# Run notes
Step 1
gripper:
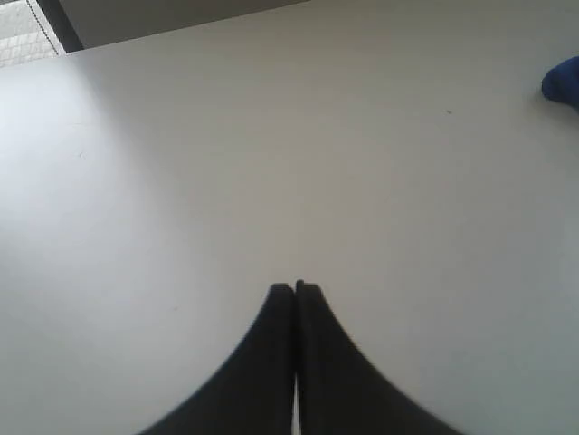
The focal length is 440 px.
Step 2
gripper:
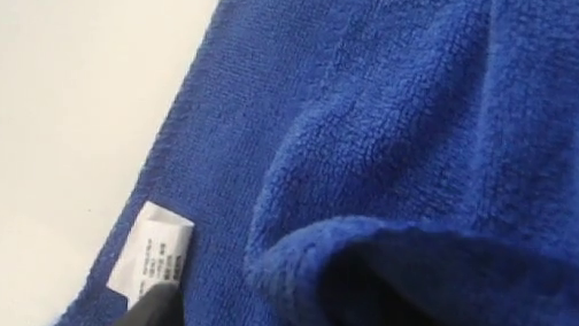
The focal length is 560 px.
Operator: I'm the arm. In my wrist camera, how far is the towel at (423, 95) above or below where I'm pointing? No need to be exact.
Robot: 5cm up
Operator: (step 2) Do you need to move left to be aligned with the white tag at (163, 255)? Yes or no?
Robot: yes
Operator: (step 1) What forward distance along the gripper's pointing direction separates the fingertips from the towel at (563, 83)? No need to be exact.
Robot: 26cm
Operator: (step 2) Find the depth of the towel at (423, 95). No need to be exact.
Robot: 12cm
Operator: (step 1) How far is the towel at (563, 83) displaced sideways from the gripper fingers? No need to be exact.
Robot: 21cm right
